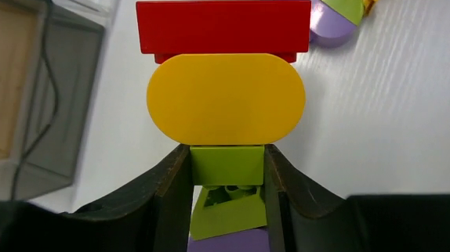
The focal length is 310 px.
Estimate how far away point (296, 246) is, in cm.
6.0
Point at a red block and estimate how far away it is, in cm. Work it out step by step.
Position in the image: (249, 26)
Endpoints: (139, 32), (309, 30)
Apparent span = sqrt((309 - 139)^2 + (32 - 30)^2) = 170 px
Actual span ≈ 6.3 cm
Depth = focal length * actual span / apparent span = 310 * 6.3 / 170 = 11.5 cm
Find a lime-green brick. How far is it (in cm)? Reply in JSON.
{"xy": [218, 164], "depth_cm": 13.2}
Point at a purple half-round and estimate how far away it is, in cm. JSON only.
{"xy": [332, 30], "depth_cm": 20.0}
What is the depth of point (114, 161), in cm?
27.5
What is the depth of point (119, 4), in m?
0.27
